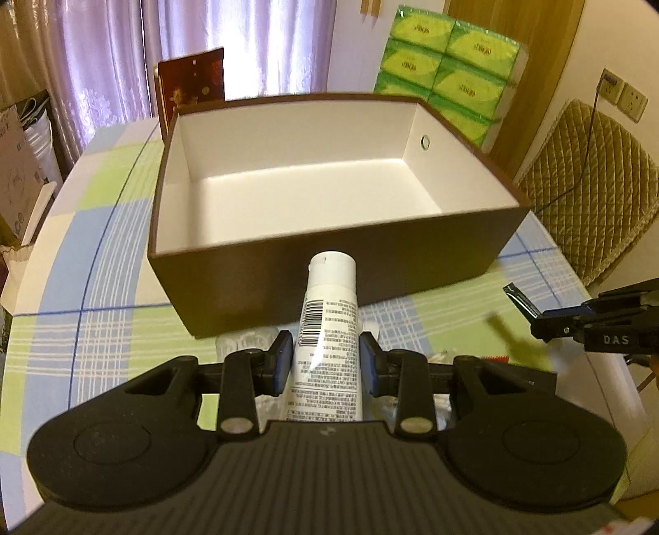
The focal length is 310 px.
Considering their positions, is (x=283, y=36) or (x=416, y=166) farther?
(x=283, y=36)

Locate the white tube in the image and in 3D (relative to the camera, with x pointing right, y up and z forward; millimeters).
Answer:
[328, 338], at (0, -34, 134)

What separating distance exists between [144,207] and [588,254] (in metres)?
1.029

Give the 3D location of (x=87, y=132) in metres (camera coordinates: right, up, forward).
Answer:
(-1.203, 0.647, 1.063)

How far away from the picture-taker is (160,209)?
0.211 metres

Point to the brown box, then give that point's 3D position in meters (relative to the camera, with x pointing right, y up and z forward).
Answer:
(274, 277), at (-0.040, -0.011, 0.222)

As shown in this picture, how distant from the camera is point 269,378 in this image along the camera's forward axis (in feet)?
0.311

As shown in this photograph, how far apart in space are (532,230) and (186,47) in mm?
1445

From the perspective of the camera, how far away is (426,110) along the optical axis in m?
0.393

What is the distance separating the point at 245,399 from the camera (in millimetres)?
71

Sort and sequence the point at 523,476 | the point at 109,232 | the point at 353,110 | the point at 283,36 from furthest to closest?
1. the point at 283,36
2. the point at 353,110
3. the point at 109,232
4. the point at 523,476

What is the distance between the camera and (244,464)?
1.86 inches

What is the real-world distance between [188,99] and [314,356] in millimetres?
421

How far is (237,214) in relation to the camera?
36.9cm

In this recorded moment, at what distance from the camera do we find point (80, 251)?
0.986 feet

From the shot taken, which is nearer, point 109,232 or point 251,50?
point 109,232

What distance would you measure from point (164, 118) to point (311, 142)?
239mm

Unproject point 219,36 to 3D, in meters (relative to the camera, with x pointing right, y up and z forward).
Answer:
(-0.484, 1.001, 1.018)

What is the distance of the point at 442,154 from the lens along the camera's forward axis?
387mm
